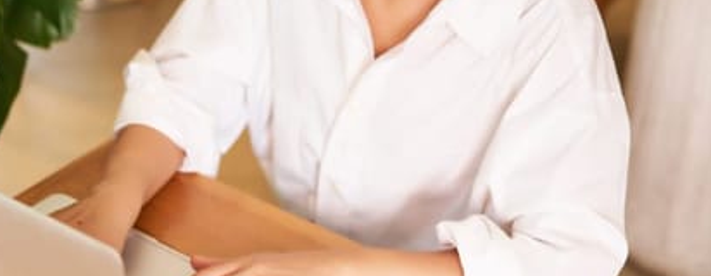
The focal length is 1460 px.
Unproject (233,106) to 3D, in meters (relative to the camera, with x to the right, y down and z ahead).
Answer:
(-0.15, -0.04, 1.78)

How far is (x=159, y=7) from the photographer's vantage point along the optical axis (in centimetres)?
373

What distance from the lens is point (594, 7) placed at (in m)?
1.56

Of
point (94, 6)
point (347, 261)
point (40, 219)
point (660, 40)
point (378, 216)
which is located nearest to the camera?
point (40, 219)

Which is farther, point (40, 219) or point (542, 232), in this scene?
point (542, 232)

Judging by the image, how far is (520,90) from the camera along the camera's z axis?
5.08 ft

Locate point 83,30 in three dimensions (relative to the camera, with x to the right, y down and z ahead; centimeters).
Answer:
(-68, -27, 361)

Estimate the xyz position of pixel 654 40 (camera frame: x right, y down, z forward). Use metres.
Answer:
(0.52, -0.17, 2.61)

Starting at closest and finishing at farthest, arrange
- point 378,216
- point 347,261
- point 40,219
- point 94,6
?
point 40,219 → point 347,261 → point 378,216 → point 94,6

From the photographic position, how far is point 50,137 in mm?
3164

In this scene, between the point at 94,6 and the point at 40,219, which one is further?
the point at 94,6

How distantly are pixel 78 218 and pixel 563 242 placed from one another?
49 cm

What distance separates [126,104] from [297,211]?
28cm

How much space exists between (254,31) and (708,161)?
1.16 m

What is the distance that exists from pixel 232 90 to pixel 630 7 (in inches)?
87.9

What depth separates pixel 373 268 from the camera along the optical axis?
143 cm

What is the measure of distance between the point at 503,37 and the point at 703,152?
1.16m

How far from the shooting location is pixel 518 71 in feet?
5.13

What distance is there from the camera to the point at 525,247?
1.46 metres

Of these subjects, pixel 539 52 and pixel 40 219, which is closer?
pixel 40 219

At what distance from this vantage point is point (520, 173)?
59.4 inches

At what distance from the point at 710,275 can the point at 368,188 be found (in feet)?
4.00

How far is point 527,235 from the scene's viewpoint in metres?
1.48
